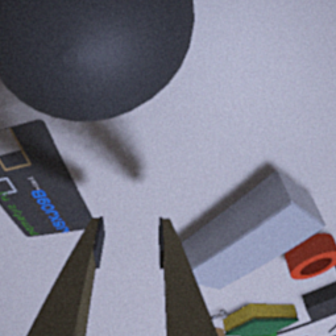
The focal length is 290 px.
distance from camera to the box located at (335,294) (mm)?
About 301mm from the camera.

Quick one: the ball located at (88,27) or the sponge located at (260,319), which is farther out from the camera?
It's the sponge.

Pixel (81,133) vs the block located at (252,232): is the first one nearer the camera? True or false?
True

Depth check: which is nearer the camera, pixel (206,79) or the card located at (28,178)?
Pixel (206,79) is closer to the camera.

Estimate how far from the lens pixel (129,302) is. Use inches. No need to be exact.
It's roughly 11in from the lens.

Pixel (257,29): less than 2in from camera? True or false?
False

